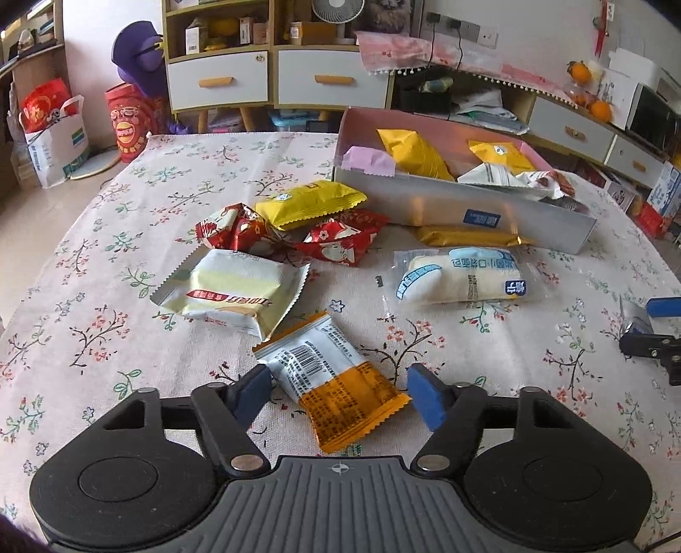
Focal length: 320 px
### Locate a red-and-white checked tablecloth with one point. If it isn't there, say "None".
None

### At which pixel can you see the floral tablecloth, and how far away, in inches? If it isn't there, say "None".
(107, 332), 6.6 inches

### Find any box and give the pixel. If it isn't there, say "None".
(447, 204)

